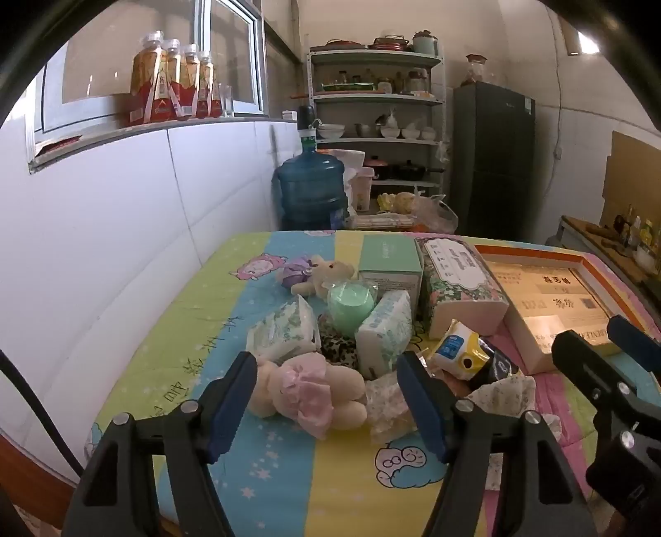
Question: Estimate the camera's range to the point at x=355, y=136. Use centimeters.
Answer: 170.6 centimeters.

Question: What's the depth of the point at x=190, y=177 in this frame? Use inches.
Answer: 15.1 inches.

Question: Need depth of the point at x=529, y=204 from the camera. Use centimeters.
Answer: 149.4 centimeters.

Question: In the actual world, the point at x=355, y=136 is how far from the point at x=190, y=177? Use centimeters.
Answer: 171.1 centimeters.

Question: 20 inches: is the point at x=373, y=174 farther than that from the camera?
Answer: Yes.

